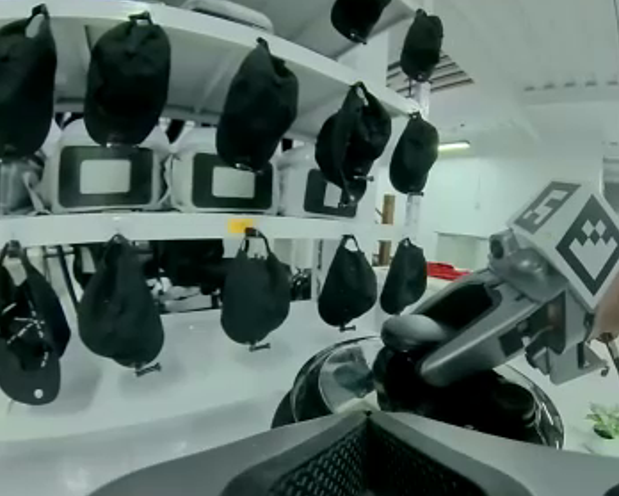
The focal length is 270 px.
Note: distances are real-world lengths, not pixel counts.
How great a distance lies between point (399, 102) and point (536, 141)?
4.141 metres

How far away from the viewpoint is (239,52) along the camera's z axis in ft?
1.856

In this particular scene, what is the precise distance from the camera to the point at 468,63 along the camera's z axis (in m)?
2.050

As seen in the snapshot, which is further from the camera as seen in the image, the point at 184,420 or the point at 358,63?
the point at 358,63

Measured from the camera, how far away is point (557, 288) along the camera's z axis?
134 mm

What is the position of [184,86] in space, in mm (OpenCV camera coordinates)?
(-401, -503, 775)

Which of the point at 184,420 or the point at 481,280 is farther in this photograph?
the point at 184,420

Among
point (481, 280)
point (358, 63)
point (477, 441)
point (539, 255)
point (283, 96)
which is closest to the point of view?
point (477, 441)

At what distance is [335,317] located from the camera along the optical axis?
0.733 metres

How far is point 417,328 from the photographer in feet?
0.640

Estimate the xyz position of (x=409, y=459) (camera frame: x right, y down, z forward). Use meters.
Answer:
(0.029, 0.067, 0.066)

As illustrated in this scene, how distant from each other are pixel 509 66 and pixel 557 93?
27.38 inches

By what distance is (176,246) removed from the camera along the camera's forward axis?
1.666 metres

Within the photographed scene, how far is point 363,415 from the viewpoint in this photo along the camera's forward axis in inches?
3.60

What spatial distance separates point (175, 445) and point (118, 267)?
350 mm

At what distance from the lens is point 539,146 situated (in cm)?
313.3

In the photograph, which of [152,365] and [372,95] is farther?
[372,95]

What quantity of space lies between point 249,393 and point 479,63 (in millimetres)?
3166

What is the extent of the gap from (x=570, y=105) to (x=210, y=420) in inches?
158.80

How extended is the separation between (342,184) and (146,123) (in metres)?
0.434

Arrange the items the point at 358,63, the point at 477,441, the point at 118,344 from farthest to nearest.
the point at 358,63, the point at 118,344, the point at 477,441

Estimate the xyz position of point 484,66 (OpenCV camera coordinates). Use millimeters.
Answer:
(1643, -1886, 2100)

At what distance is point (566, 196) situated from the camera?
0.143m
